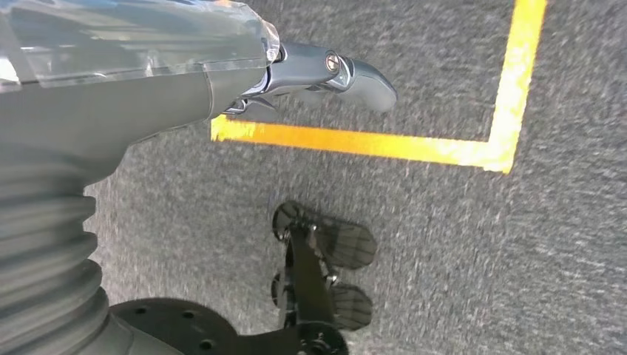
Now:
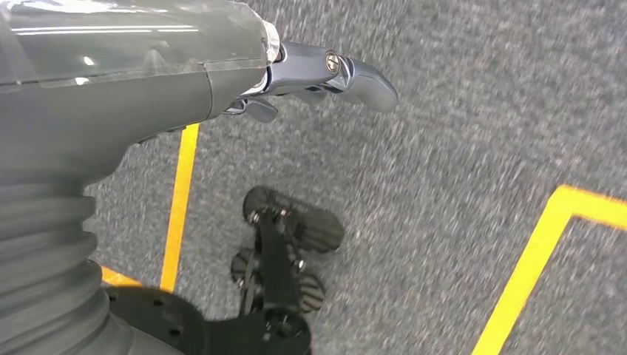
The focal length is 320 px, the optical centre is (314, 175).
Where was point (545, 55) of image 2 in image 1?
out of view
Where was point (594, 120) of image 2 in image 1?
out of view
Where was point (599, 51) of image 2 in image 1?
out of view
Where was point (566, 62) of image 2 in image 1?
out of view
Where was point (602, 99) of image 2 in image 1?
out of view
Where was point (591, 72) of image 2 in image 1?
out of view
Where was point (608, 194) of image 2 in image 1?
out of view
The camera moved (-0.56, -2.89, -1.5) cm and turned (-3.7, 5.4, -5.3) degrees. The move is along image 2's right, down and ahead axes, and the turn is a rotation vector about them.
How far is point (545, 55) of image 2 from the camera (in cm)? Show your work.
In image 1: out of view, so can't triangulate
Estimated depth: about 18.7 cm
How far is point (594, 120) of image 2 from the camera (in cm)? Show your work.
In image 1: out of view, so can't triangulate
Estimated depth: about 18.7 cm
